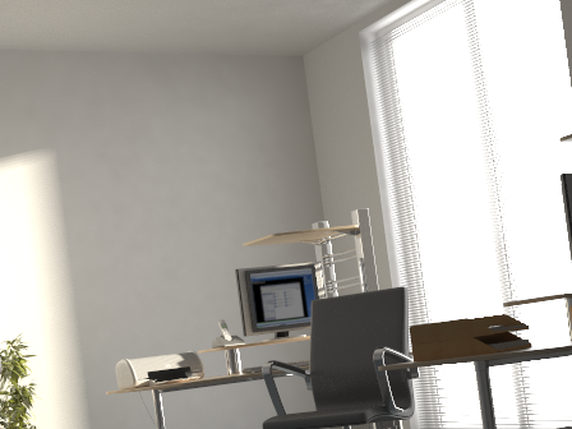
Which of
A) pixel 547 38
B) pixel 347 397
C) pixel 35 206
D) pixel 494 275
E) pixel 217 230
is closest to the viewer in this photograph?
pixel 347 397

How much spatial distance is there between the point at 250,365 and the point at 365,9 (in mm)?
2567

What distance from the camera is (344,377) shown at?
5.15 meters

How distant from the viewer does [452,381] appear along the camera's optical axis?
7243mm

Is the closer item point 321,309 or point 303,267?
point 321,309

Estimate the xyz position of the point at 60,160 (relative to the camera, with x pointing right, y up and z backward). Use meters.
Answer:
(-1.47, 0.35, -7.62)

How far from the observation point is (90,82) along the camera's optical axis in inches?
307

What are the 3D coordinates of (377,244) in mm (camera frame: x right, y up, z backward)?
(632, -207, -7827)

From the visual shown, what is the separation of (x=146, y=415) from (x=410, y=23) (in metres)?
3.12

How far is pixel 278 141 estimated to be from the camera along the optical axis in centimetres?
839

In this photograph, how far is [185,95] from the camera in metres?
8.12

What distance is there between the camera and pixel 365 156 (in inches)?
311

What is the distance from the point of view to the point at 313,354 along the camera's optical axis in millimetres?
5263

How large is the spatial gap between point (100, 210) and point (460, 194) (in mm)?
2393

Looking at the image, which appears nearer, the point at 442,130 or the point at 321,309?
the point at 321,309

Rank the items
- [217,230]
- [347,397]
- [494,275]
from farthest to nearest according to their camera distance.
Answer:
[217,230] → [494,275] → [347,397]

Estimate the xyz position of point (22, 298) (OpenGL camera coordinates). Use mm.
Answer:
(-1678, -540, -7351)

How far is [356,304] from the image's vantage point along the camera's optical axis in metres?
5.25

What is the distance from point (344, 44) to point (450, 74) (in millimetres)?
1164

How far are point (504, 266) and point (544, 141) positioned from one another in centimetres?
90

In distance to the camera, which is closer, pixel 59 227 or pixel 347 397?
pixel 347 397

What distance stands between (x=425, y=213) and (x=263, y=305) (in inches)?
68.9

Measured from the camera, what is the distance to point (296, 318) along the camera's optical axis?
6383 mm
